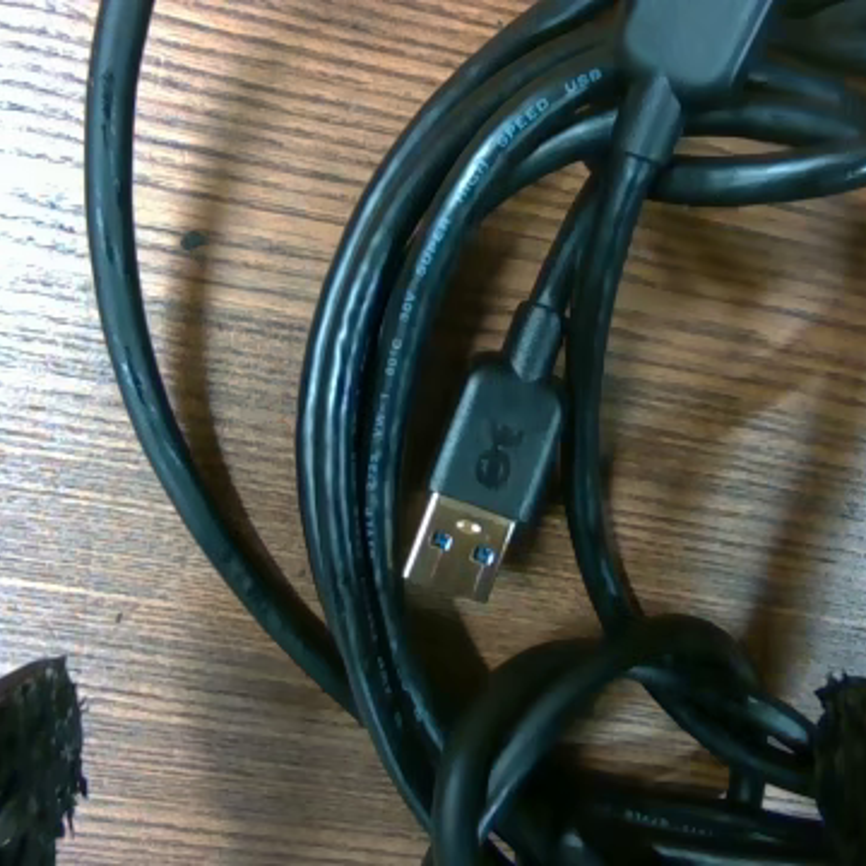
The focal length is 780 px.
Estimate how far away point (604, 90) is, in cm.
9.2
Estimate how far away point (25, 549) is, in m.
0.12
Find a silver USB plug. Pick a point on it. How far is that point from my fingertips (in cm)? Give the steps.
Where the fingertips would meet: pixel (453, 712), depth ≈ 9.5 cm
Silver USB plug: pixel (463, 537), depth ≈ 10.4 cm
Forward = object depth - fingertip depth = 10.4 - 9.5 = 0.9 cm
Right of the fingertips ≈ 0.1 cm
Down from the fingertips ≈ -2.0 cm
Distance = √(forward² + right² + down²) = √(0.9² + 0.1² + (-2.0)²) = 2.2 cm
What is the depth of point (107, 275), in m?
0.10
